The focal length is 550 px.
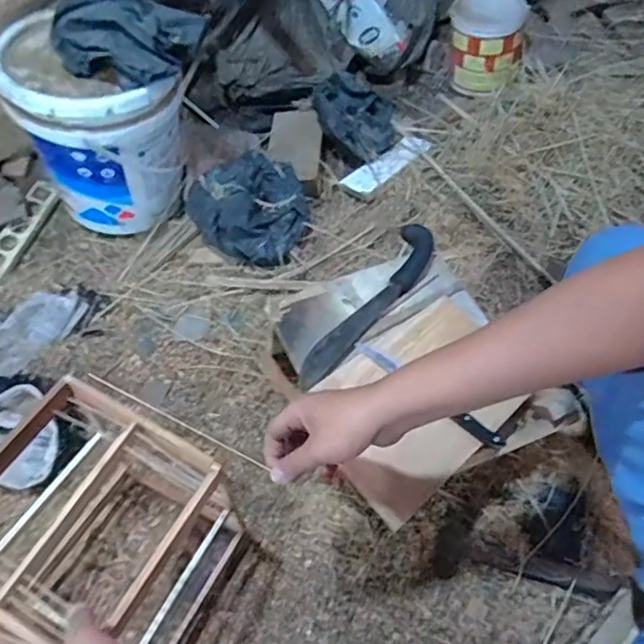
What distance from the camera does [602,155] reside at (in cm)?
109.7

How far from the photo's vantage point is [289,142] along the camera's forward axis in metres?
1.329

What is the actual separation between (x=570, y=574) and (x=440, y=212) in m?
0.731

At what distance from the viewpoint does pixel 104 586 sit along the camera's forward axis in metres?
0.862

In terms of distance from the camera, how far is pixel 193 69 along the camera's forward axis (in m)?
1.488

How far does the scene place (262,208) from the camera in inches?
45.38

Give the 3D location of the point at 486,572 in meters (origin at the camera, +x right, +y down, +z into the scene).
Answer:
(0.237, 0.357, 0.784)

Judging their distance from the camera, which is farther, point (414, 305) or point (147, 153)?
point (147, 153)

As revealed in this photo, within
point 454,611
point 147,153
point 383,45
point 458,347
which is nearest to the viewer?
point 458,347

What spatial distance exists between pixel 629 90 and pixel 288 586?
124.8 centimetres

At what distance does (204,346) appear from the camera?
1.029 meters

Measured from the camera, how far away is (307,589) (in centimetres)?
83.1

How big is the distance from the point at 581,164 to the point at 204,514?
3.262 feet

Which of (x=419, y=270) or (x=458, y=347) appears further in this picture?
(x=419, y=270)

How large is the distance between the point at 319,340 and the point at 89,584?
0.495 meters

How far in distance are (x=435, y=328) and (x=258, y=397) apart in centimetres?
36.1

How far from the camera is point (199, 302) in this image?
1.062 meters

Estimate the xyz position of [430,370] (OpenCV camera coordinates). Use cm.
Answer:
(9.2, 4.0, 45.8)

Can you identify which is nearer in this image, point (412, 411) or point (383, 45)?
point (412, 411)

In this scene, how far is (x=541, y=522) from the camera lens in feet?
2.607

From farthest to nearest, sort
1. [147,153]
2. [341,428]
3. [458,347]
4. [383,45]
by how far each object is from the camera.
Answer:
[383,45], [147,153], [341,428], [458,347]

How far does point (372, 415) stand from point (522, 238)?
0.807 m

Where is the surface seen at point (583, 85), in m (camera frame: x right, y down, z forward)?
(0.597, -0.538, 1.193)
